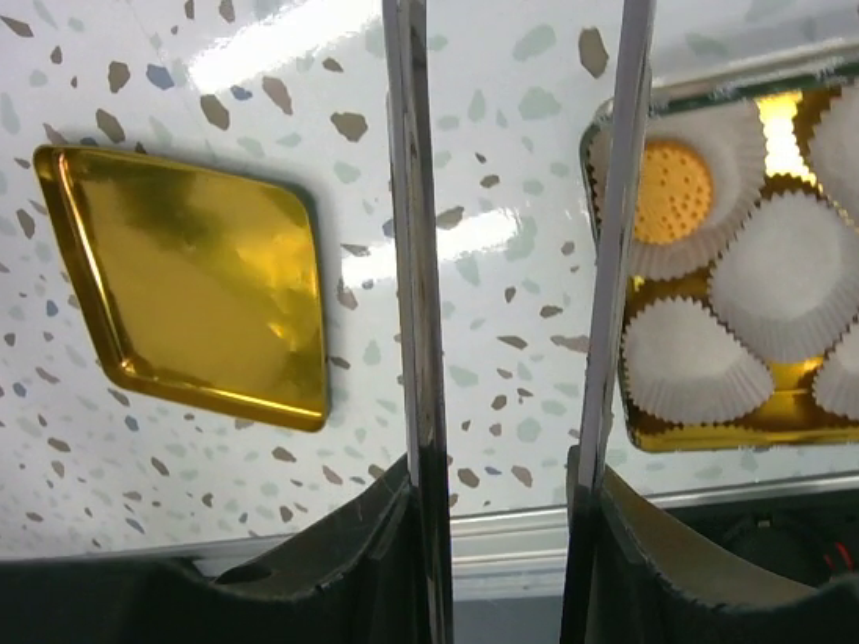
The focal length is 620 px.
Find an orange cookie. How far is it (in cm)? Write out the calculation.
Pixel: (676, 180)
Opposite edges: (671, 242), (679, 143)
Apparent span = √((679 - 671)² + (242 - 143)²) = 99 px
Real span ≈ 4.5 cm
Depth = focal length × real span / apparent span = 620 × 4.5 / 99 = 28.2 cm
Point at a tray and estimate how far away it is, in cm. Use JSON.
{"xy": [787, 419], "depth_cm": 32.3}
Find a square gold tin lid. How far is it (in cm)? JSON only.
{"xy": [192, 265], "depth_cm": 38.9}
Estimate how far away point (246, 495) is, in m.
0.51
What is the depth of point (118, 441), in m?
0.51
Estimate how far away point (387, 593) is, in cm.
8.5
